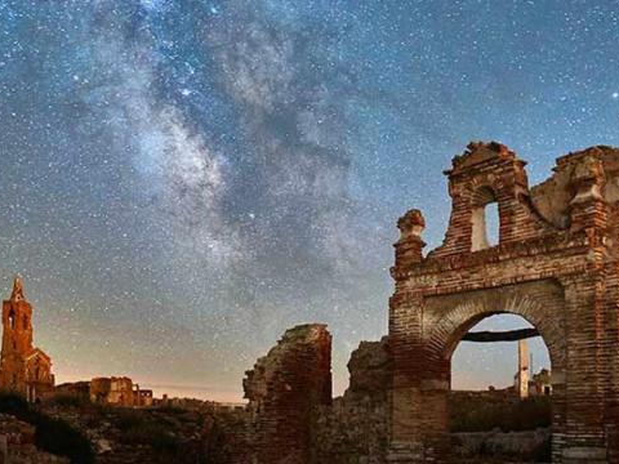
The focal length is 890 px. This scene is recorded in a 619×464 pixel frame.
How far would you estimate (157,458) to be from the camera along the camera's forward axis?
19.5 meters

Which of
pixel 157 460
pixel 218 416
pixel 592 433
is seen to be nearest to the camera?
pixel 592 433

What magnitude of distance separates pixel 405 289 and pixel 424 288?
43cm

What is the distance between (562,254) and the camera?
12292mm

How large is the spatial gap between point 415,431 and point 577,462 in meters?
3.09

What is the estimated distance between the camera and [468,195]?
14176mm

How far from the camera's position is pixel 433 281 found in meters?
14.2

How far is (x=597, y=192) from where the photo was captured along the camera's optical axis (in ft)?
39.9

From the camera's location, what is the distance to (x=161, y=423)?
74.3 ft

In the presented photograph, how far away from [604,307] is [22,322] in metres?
49.0

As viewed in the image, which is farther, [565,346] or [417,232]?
[417,232]

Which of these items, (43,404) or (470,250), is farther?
(43,404)

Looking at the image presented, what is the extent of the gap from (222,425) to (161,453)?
5.97 feet

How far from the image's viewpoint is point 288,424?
15872 mm

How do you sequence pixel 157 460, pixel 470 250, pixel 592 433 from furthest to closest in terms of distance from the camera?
pixel 157 460 → pixel 470 250 → pixel 592 433

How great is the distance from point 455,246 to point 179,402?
23.4 m

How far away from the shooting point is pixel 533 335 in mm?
14407

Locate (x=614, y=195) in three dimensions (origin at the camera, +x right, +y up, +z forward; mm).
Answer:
(4702, 567, 13607)

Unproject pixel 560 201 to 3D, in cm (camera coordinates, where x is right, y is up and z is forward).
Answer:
(438, 53, 1543)

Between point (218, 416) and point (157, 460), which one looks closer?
point (157, 460)

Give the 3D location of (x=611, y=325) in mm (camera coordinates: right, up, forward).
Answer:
(3950, -1222, 11528)

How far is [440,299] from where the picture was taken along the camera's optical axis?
1407 cm

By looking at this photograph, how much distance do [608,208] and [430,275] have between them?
316 centimetres
